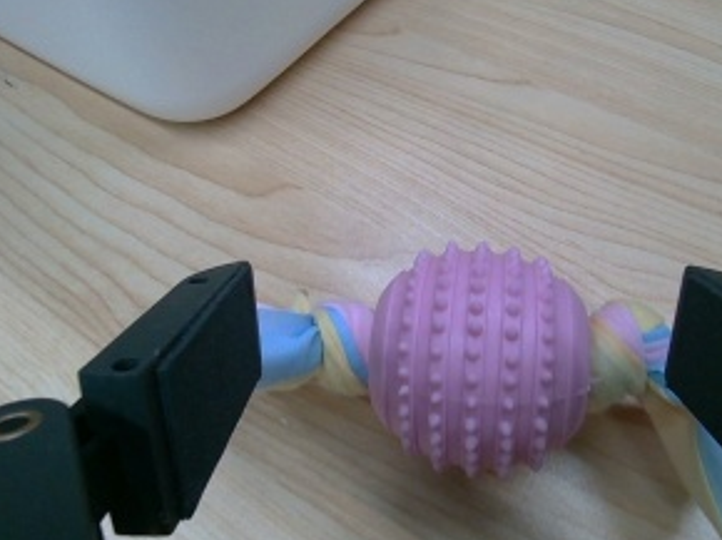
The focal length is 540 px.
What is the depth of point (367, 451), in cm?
15.4
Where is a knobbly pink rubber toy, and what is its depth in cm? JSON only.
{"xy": [479, 357], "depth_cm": 11.1}
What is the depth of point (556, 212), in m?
0.19
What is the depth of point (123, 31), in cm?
16.5
